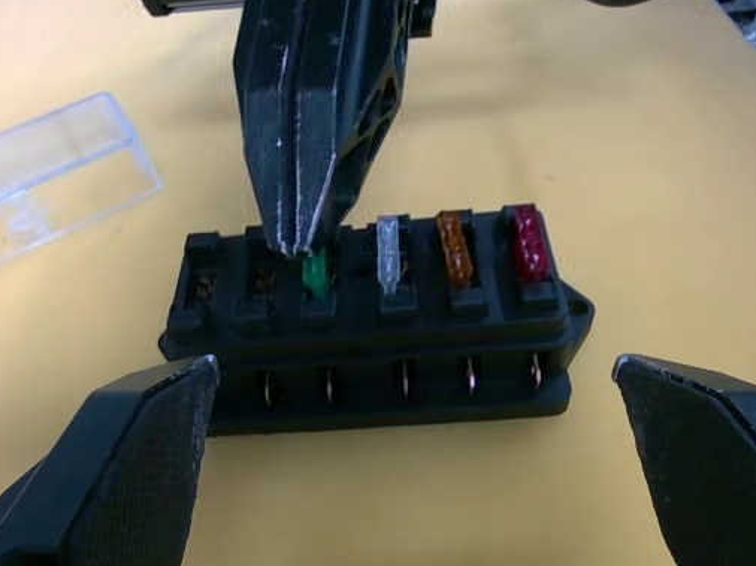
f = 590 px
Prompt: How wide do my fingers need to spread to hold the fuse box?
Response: 1.8 inches

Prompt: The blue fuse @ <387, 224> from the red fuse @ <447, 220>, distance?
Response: 0.6 inches

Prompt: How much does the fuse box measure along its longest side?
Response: 4.0 inches

